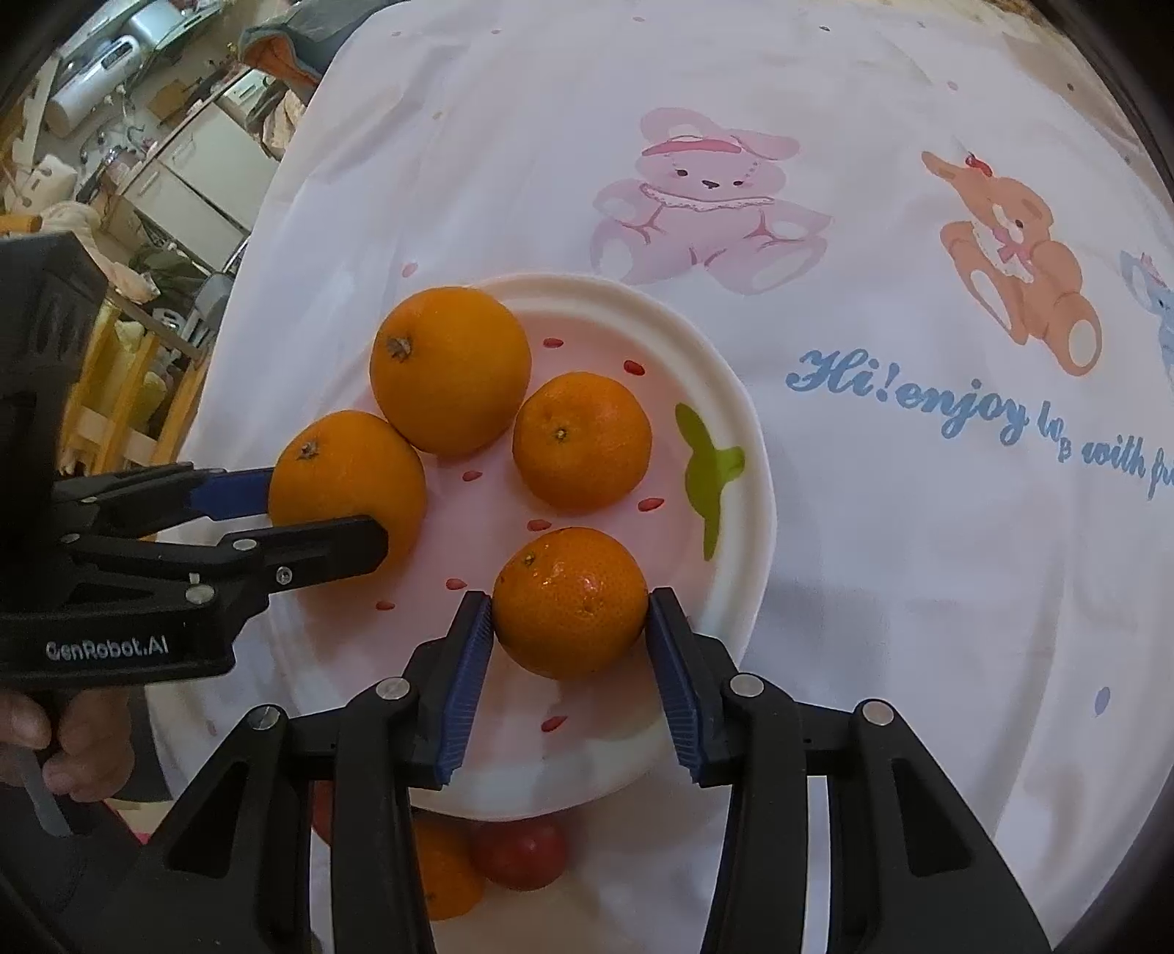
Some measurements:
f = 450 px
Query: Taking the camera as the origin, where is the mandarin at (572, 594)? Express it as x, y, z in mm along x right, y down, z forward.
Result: (1, 25, 105)
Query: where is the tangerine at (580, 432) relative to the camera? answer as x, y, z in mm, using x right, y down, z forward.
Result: (3, -16, 131)
